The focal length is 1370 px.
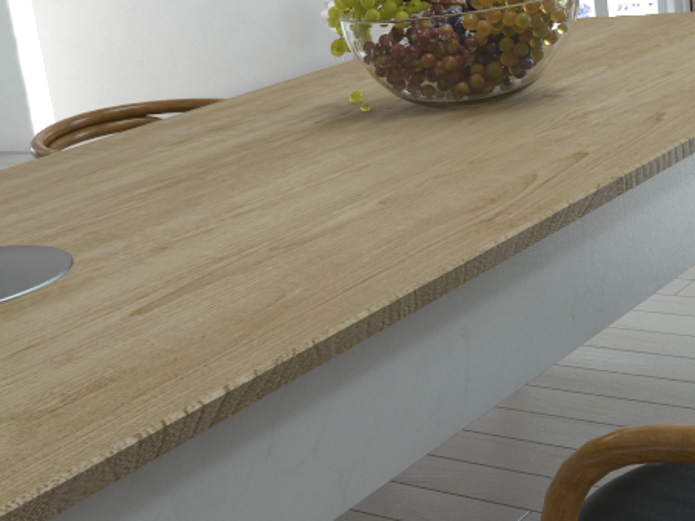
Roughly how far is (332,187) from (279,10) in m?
6.66

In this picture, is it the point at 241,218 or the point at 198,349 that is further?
the point at 241,218

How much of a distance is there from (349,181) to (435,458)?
1.22 metres

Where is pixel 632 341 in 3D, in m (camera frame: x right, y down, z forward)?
(0.68, 0.19, 3.27)

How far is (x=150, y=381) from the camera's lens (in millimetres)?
1083

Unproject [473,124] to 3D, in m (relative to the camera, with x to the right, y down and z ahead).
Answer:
(0.18, -0.19, 1.93)

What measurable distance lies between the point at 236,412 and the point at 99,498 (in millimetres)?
124

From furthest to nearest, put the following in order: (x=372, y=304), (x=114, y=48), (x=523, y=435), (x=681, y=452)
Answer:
(x=114, y=48) > (x=523, y=435) > (x=372, y=304) > (x=681, y=452)

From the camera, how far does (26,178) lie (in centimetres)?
200

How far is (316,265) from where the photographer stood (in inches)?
52.7

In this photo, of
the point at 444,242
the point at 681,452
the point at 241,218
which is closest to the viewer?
the point at 681,452

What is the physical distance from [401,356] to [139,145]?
0.97 meters

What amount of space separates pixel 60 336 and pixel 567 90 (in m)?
1.09

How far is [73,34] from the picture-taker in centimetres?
694

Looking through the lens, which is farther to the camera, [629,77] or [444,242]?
[629,77]

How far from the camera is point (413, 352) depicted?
51.3 inches

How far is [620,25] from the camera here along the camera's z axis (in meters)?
2.70

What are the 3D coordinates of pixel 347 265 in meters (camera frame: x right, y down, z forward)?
(0.00, 0.01, 1.32)

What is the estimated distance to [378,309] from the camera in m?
1.19

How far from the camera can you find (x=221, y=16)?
25.5 ft

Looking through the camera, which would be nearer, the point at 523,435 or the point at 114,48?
the point at 523,435

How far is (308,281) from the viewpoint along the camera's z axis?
1291 mm

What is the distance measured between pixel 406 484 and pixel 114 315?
1.50 meters
